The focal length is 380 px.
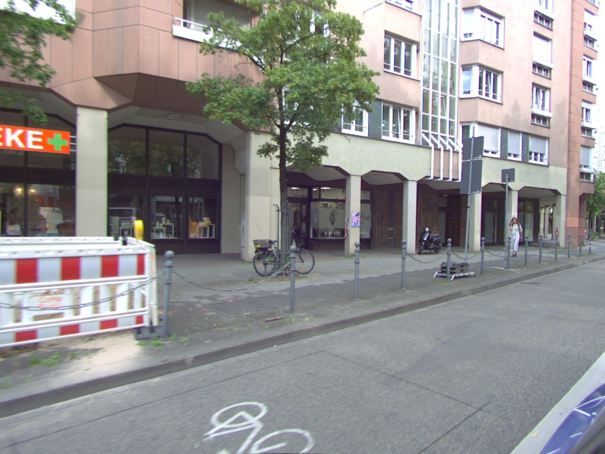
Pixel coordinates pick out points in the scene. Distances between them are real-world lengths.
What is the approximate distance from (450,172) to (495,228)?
8608 millimetres

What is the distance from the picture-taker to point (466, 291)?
335 inches

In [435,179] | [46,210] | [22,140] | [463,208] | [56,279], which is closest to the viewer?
[56,279]

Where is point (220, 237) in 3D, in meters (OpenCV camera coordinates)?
(-3.22, 0.37, 14.54)

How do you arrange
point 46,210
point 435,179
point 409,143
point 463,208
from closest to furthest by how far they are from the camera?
point 46,210 < point 409,143 < point 435,179 < point 463,208

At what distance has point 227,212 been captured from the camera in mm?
14565

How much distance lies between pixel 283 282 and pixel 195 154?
43.2 ft

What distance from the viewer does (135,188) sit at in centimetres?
1277

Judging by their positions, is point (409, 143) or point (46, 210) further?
point (409, 143)

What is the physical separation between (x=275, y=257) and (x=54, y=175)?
7.90m

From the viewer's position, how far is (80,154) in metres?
9.57

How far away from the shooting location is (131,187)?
12.9 meters

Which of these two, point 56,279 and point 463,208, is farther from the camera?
point 463,208

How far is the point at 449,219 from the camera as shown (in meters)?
23.9

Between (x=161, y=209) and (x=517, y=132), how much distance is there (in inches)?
728

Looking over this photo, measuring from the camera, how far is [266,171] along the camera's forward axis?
1240 cm

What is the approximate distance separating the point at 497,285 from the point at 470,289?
147cm

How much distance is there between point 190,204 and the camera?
1435 cm

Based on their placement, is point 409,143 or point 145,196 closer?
point 145,196

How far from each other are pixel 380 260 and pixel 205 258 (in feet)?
19.8

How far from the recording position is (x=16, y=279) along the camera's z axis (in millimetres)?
3721

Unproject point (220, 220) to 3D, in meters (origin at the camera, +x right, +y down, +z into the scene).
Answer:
(-3.21, -0.25, 14.51)

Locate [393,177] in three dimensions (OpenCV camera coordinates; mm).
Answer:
(4012, -2120, 16784)
